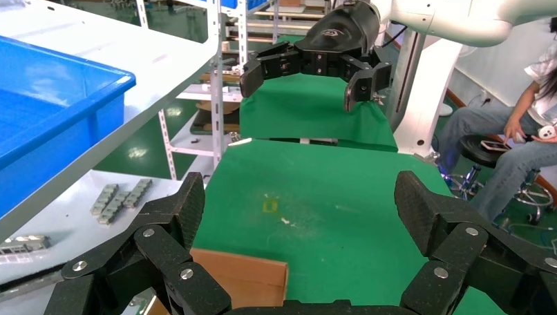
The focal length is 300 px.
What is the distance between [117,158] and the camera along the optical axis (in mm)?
2226

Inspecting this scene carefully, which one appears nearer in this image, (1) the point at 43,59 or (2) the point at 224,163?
(1) the point at 43,59

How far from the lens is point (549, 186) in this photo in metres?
2.133

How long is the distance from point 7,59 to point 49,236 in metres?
0.489

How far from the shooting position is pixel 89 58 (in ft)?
1.859

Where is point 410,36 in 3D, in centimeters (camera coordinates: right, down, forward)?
(73.7, -67.5, 168.1)

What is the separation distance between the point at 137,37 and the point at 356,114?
3.116ft

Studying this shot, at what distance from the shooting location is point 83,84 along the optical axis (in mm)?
387

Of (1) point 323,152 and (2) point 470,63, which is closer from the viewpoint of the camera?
(1) point 323,152

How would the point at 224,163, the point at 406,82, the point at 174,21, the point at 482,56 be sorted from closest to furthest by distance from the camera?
the point at 224,163, the point at 406,82, the point at 482,56, the point at 174,21

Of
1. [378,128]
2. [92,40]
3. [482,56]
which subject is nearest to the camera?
[92,40]

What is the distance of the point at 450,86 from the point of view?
345.8 cm

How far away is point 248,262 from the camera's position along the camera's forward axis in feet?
1.613

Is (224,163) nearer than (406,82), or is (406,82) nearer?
(224,163)

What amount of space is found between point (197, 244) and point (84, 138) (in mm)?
319

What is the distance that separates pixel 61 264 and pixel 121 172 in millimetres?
1596

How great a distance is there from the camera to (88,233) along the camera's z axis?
73.4 cm

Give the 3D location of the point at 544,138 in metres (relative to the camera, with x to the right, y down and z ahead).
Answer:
(1.334, -0.095, 1.495)

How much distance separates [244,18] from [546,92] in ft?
5.246

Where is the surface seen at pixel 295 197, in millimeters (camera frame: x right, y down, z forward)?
(40, 93, 699)

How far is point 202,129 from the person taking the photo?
6.077 feet

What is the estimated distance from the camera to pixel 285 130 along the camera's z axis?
142.1 centimetres

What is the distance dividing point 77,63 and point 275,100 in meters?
1.007
